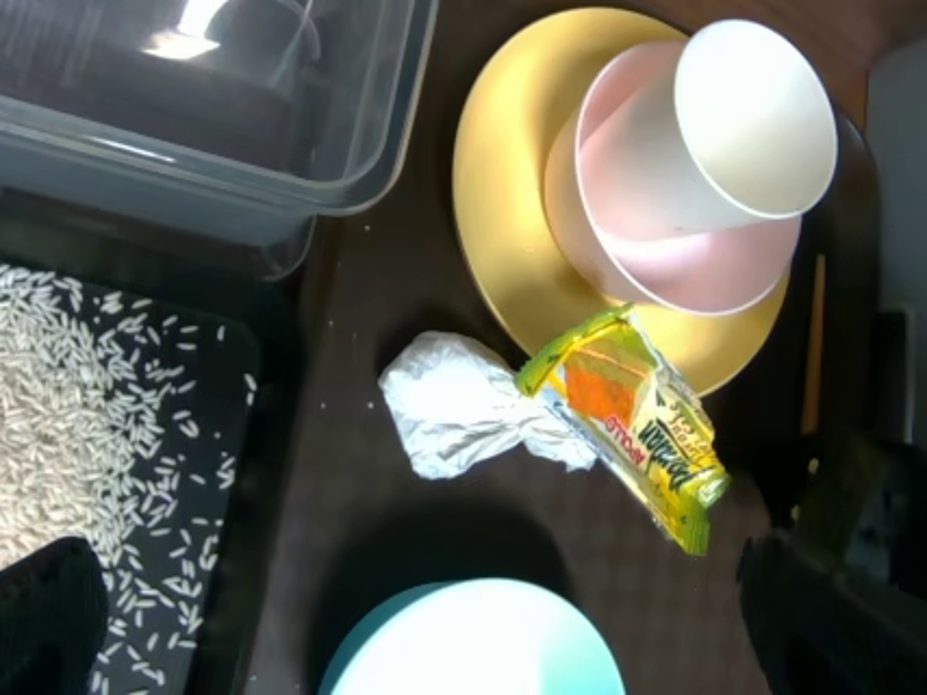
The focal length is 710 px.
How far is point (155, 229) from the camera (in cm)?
26.0
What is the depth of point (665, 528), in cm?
30.5
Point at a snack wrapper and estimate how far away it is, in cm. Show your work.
Location: (602, 378)
Endpoints: (608, 466), (687, 385)
Apparent size = √((687 − 608)² + (466 − 385)²) = 113 px
Real size ≈ 4.8 cm
Distance from the camera = focal length × real size ÷ apparent size = 710 × 4.8 ÷ 113 = 30.2 cm
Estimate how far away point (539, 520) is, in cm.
30.4
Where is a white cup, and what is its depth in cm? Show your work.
Location: (708, 159)
Endpoints: (583, 149), (829, 107)
Apparent size = √((829 − 583)² + (149 − 107)²) = 250 px
Real size ≈ 9.3 cm
Distance from the camera = focal length × real size ÷ apparent size = 710 × 9.3 ÷ 250 = 26.4 cm
